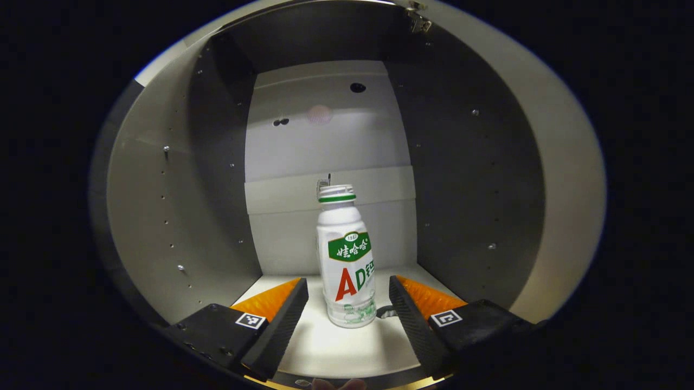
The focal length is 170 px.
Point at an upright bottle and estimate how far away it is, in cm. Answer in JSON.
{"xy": [347, 265], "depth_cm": 15.0}
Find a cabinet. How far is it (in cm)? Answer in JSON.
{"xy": [477, 179], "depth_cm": 15.0}
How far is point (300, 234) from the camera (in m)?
0.333
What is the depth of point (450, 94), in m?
0.151
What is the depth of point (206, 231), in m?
0.187
